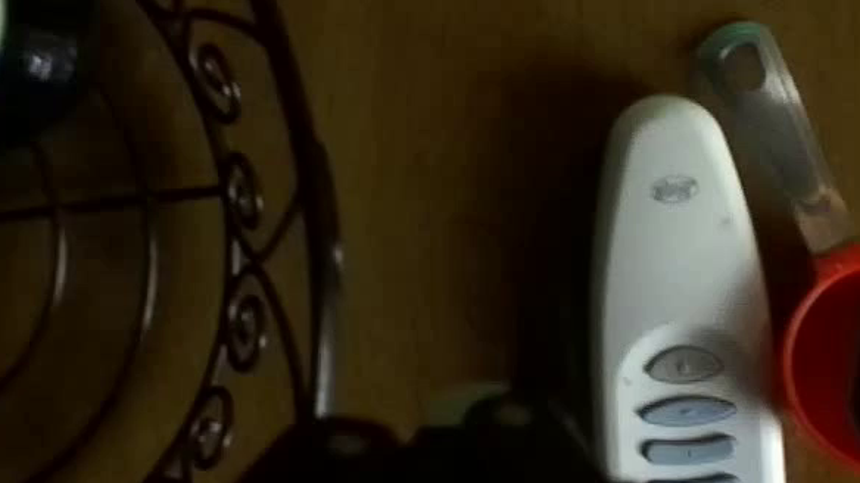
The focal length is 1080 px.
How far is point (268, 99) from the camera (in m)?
0.292
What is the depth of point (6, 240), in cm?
29.7
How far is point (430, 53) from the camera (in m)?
0.291
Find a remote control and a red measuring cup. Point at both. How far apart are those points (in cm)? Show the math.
Remote control: pixel (681, 304), depth ≈ 28.1 cm
Red measuring cup: pixel (739, 72), depth ≈ 28.8 cm
Offset in the image plane ≈ 6.4 cm
Depth offset = 28.8 - 28.1 = 0.7 cm
Distance = sqrt(offset in the image plane^2 + depth offset^2) = sqrt(6.4^2 + 0.7^2) = 6.4 cm
